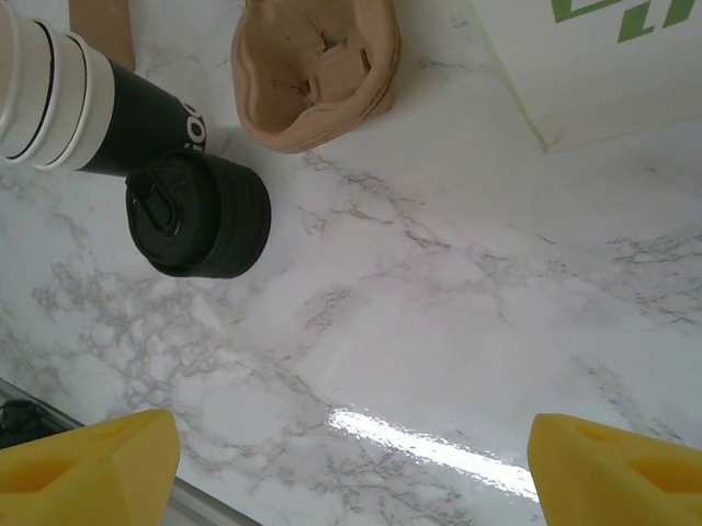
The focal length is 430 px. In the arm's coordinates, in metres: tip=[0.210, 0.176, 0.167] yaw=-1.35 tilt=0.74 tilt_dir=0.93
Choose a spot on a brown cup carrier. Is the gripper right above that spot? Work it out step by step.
Brown cup carrier: at (313, 60)
Going straight down, the gripper lands at: (507, 363)
Error right in the image ≈ -0.111 m
Error up in the image ≈ 0.193 m
Image right, in the arm's axes = (cos(yaw), sin(yaw)) = (cos(-1.35), sin(-1.35)) = (0.219, -0.976)
Image up, in the arm's axes = (-sin(yaw), cos(yaw)) = (0.976, 0.219)
Move = error right · image right + error up · image up = -0.111 · (0.219, -0.976) + 0.193 · (0.976, 0.219) = (0.164, 0.151) m
Target = tip + move = (0.210, 0.176) + (0.164, 0.151) = (0.374, 0.327) m
Distance to move = √(0.164² + 0.151²) = 0.223 m
Lined up (within 0.02 m)? 0.223 ≥ 0.02, so no
